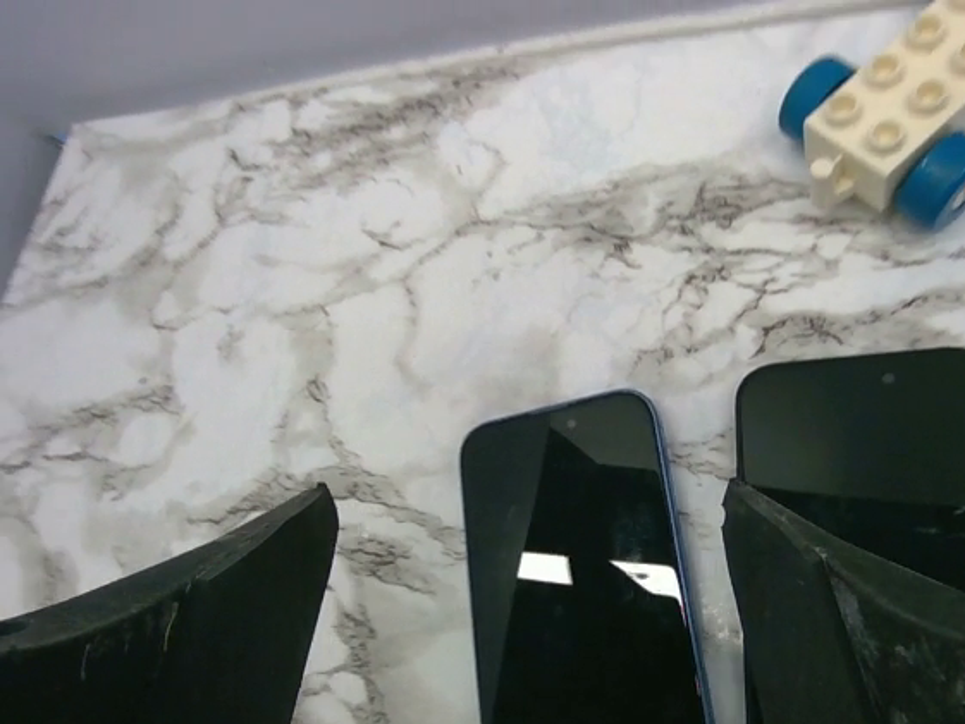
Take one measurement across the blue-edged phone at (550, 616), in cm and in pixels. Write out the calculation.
Physical span ≈ 7.1 cm
Edge pixels: (473, 623), (693, 606)
Span in pixels = sqrt((693 - 473)^2 + (623 - 606)^2) = 221 px
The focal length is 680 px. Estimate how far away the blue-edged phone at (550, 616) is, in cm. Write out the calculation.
Depth = focal length * physical span / span in pixels = 680 * 7.1 / 221 = 21.8 cm
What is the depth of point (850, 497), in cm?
18.8
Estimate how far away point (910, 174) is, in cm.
19.3
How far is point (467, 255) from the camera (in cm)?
27.2
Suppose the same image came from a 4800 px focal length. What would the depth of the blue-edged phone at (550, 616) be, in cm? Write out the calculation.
Depth = focal length * physical span / span in pixels = 4800 * 7.1 / 221 = 154.2 cm
